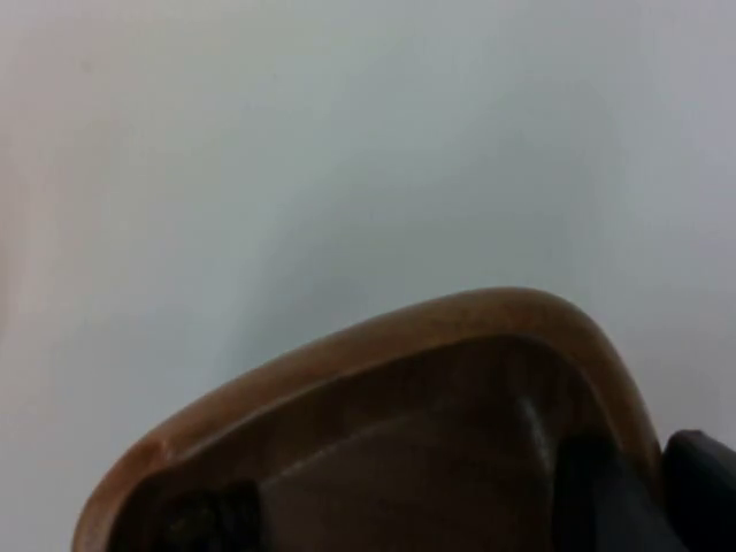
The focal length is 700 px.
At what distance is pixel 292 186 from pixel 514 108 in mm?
87

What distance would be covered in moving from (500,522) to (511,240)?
13.3 centimetres

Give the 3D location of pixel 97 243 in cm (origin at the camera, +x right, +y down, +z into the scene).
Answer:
(-9.7, -1.9, 25.5)

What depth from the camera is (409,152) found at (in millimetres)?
258

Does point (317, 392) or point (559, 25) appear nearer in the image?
point (317, 392)

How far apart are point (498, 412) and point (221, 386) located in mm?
133

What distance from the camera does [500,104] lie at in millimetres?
260

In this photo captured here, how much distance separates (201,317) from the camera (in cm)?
24.7

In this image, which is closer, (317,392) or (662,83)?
(317,392)

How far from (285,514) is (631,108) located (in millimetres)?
199

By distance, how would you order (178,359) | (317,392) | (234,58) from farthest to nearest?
(234,58), (178,359), (317,392)

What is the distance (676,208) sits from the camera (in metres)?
0.25

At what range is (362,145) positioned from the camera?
25.9 cm

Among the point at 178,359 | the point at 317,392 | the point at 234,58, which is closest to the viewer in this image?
the point at 317,392

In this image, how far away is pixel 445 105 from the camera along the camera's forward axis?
261 mm

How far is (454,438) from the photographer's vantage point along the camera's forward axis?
0.13 metres

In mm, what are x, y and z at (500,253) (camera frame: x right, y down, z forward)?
(47, -15, 247)

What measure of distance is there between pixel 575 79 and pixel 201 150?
141mm

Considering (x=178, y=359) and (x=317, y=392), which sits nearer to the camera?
(x=317, y=392)

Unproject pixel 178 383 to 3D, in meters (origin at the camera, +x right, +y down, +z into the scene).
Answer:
(-0.065, 0.030, 0.242)

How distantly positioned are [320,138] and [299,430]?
0.509ft

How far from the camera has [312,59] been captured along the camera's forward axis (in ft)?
0.88

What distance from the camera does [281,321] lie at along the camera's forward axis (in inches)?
9.64
